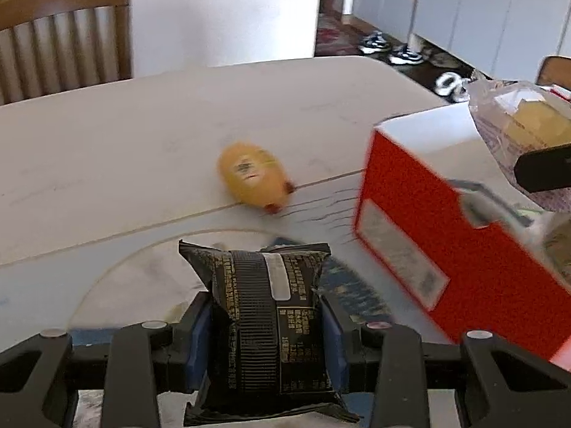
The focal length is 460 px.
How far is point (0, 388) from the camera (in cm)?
7.4
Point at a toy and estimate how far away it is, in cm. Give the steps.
Pixel: (255, 175)
Opposite edges: (221, 154), (287, 199)
Size in the image = √((287 − 221)² + (199 − 154)²) = 80 px
True size ≈ 7.5 cm
Depth = focal length × true size / size in the image = 460 × 7.5 / 80 = 43.1 cm
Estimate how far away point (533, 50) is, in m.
1.874
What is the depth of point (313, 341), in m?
0.130
